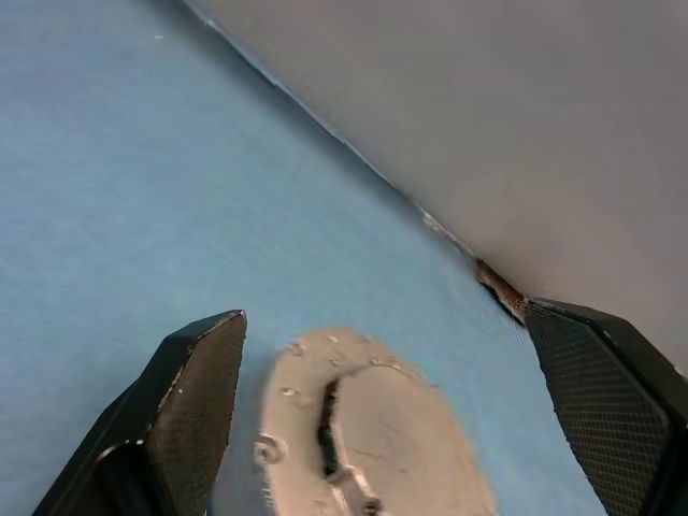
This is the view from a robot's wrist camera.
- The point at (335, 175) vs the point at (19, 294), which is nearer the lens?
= point at (19, 294)
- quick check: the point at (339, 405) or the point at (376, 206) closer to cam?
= point at (339, 405)
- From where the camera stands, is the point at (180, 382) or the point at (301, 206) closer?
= point at (180, 382)
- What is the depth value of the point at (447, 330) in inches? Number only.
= 12.1
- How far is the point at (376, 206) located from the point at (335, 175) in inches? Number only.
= 1.8
